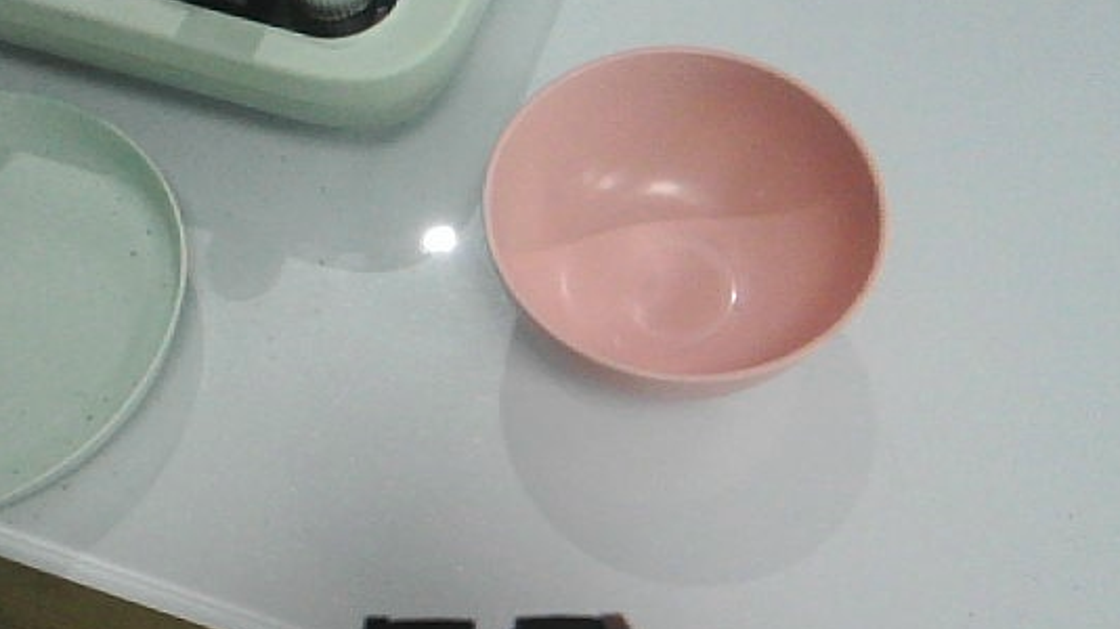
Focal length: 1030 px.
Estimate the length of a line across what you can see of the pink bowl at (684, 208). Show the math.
Actual size ≈ 13.3 cm
Opposite edges: (487, 173), (879, 256)
Size in the image = sqrt((879 - 487)^2 + (256 - 173)^2) = 401 px
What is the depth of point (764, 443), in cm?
37.8
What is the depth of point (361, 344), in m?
0.397
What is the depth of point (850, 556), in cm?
36.1
